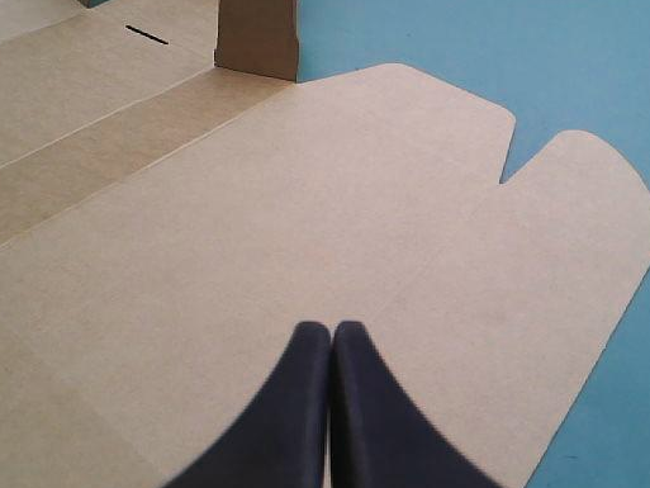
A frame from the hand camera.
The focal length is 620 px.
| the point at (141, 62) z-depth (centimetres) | 54 |
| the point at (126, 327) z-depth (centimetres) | 33 |
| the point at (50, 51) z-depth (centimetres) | 55 |
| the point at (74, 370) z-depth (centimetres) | 31 |
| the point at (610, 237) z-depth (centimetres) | 39 |
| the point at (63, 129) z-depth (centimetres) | 46 |
